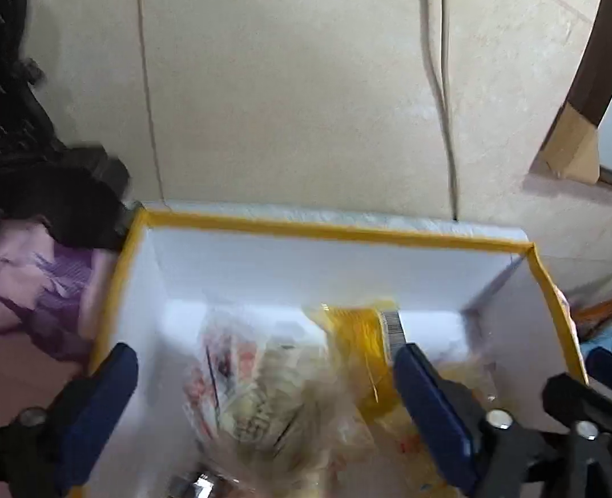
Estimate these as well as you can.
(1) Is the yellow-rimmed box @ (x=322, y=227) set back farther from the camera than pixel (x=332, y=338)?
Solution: Nope.
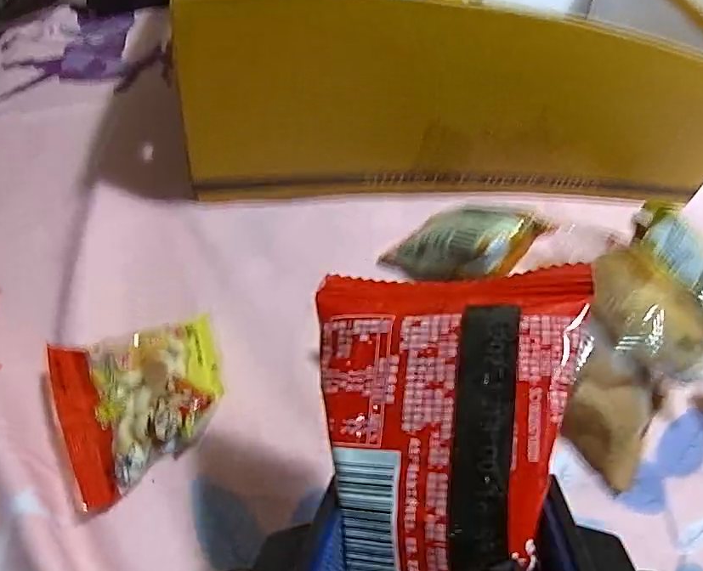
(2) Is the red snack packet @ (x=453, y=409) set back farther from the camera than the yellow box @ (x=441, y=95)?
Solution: Nope.
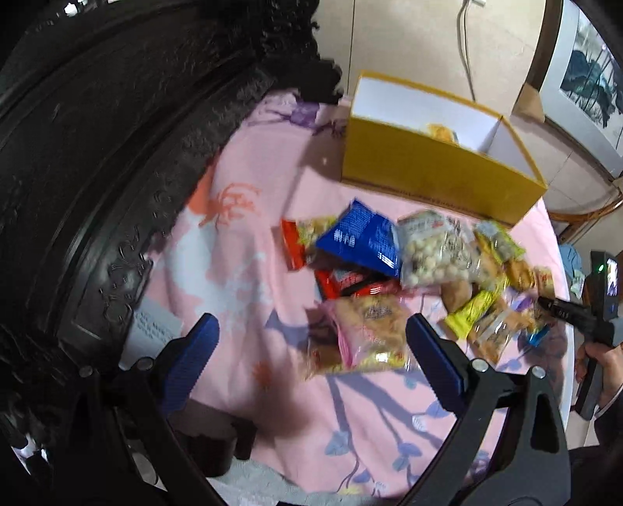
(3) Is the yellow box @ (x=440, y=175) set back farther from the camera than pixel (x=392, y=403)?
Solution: Yep.
